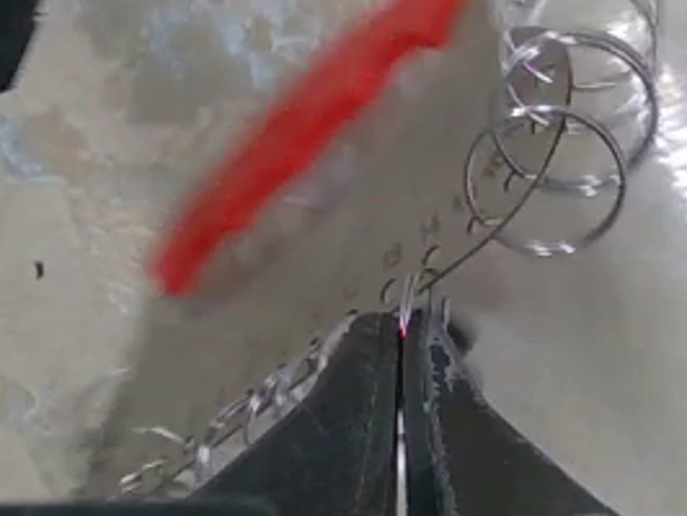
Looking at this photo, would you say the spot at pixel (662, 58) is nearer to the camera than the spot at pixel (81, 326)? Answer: yes
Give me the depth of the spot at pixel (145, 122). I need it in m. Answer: 0.260 meters
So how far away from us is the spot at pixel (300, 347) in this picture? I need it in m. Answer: 0.259 meters
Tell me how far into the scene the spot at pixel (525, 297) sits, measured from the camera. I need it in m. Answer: 0.245 meters
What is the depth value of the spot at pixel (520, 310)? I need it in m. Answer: 0.246 meters
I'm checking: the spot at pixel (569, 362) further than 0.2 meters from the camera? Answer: yes
